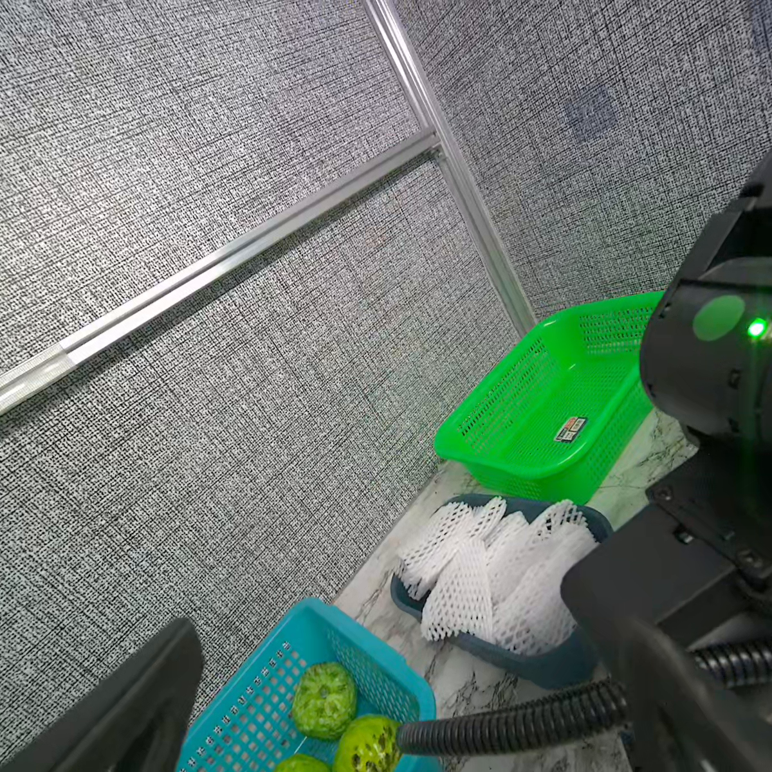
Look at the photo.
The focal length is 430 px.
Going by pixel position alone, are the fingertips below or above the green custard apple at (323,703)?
above

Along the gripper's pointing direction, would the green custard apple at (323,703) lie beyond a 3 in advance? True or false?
true

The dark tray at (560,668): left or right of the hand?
right

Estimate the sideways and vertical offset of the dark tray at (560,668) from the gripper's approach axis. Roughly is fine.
right 13 cm; down 26 cm

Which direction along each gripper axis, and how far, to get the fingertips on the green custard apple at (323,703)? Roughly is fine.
left 8 cm; down 36 cm; forward 19 cm

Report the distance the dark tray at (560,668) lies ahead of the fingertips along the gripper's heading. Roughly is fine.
16 cm

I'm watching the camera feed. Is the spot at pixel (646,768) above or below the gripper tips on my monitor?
below

